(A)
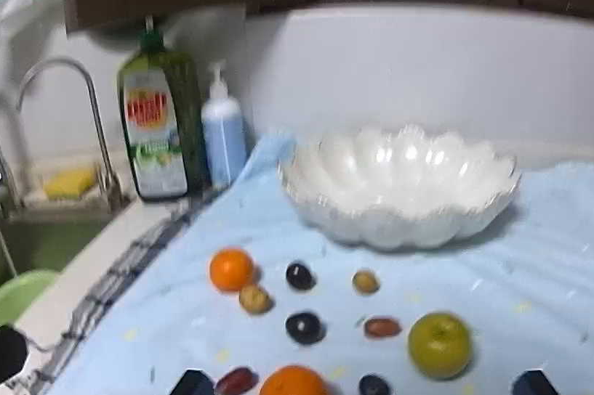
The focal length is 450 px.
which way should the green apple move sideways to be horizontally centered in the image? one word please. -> left
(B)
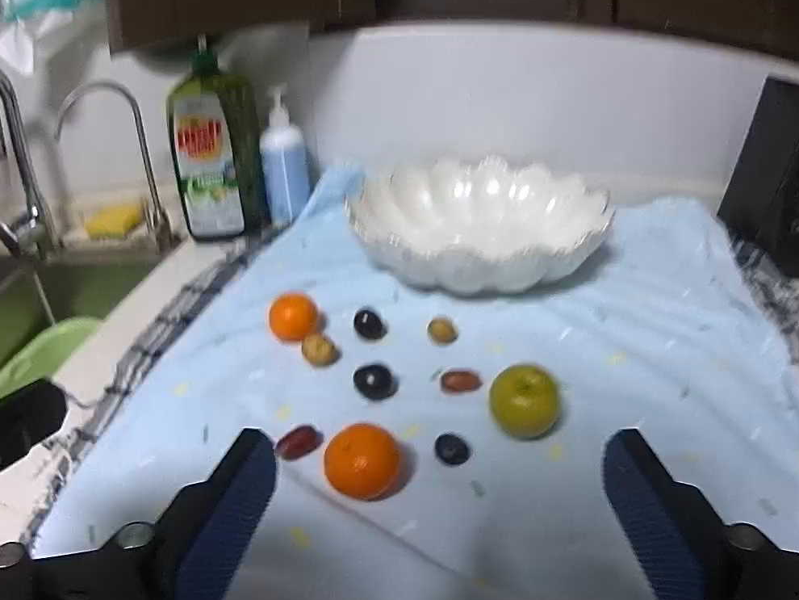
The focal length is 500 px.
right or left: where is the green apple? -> right
